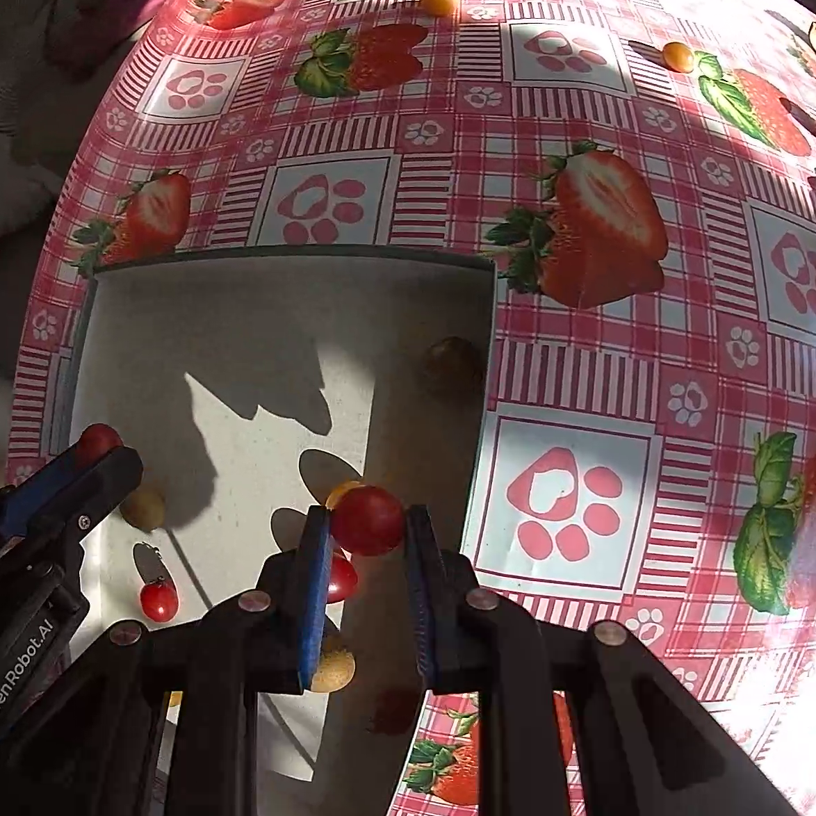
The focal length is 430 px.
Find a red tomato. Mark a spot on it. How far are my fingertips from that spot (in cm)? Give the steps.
Where the fingertips would meet: at (368, 529), depth ≈ 12.9 cm
Red tomato: at (365, 522), depth ≈ 11.1 cm
Forward = object depth − fingertip depth = 11.1 − 12.9 = -1.8 cm
Right of the fingertips ≈ -0.1 cm
Down from the fingertips ≈ -0.7 cm
Distance = √(forward² + right² + down²) = √((-1.8)² + (-0.1)² + (-0.7)²) = 1.9 cm
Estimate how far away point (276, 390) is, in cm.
19.3
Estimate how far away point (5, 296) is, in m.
1.076
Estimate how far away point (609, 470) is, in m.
0.149
